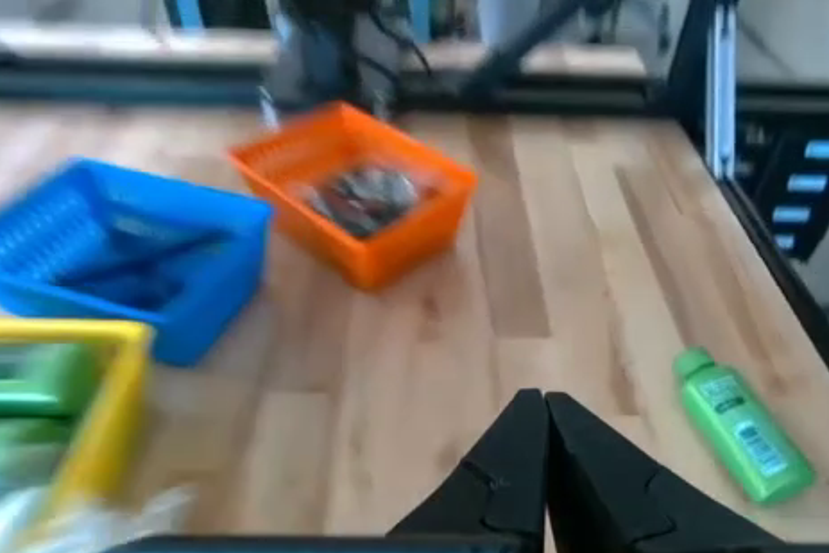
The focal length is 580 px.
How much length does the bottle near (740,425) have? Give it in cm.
10cm.
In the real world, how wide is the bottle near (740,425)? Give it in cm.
4cm.
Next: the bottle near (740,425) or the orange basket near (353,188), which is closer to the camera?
The bottle.
